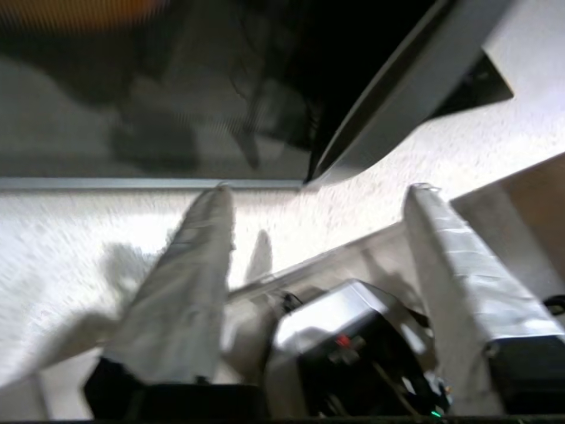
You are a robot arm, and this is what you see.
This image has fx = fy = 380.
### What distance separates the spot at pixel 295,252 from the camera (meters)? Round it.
The camera is 0.35 meters from the spot at pixel 295,252.

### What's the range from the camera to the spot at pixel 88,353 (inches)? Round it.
Around 11 inches.

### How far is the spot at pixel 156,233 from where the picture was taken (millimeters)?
I'd estimate 318 millimeters.

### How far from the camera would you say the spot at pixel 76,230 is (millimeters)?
The camera is 300 millimeters from the spot at pixel 76,230.

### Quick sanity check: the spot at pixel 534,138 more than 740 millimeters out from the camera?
no

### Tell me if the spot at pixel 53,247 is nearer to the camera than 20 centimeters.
no

